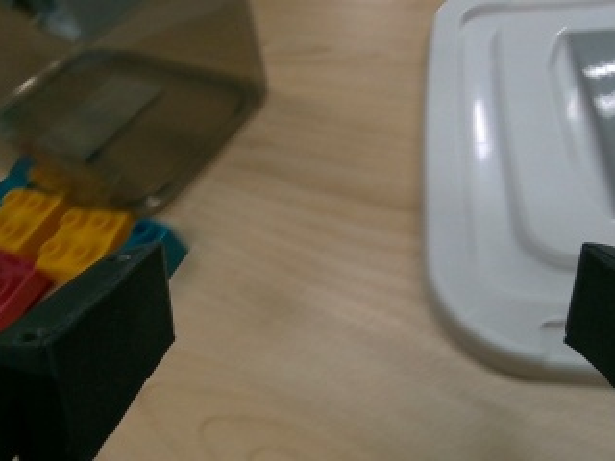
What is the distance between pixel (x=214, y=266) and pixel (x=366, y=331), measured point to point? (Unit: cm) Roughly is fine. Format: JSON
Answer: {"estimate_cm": 8}
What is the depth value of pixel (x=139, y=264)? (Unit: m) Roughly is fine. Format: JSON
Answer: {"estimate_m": 0.08}
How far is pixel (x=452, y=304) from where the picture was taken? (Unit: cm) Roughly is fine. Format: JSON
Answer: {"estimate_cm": 15}
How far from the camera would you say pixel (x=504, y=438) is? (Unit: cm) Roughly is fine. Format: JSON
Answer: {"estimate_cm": 13}
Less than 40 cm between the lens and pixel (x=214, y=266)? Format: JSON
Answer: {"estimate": true}
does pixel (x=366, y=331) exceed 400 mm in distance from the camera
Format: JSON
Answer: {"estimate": false}
